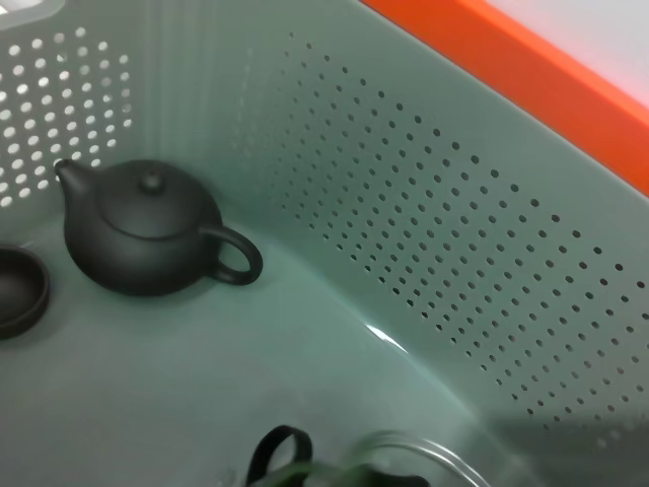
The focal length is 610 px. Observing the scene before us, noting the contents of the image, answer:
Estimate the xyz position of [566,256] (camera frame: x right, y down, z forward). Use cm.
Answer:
(10.0, 0.5, 26.4)

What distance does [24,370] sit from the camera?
0.30 metres

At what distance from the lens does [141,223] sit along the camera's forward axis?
30.8cm

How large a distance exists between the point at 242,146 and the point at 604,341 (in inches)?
8.26

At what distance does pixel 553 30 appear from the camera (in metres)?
0.23

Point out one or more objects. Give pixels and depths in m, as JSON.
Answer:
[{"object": "dark dish", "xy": [19, 289], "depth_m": 0.316}]

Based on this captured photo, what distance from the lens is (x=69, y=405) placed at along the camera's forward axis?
0.30 meters

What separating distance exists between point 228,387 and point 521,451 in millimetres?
160

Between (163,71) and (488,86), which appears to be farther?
(163,71)

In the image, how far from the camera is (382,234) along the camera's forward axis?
323 millimetres

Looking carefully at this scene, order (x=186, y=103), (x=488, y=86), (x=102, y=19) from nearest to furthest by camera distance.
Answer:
(x=488, y=86)
(x=102, y=19)
(x=186, y=103)

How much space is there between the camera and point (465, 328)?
0.32 metres

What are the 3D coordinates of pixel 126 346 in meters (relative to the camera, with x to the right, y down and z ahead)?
(-0.106, 0.052, 0.320)

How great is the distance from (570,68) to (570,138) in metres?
0.03

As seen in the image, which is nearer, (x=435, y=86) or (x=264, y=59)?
(x=435, y=86)

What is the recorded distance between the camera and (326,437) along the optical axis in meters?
0.32

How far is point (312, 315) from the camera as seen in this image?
1.179 feet

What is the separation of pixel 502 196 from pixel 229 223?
0.18 metres
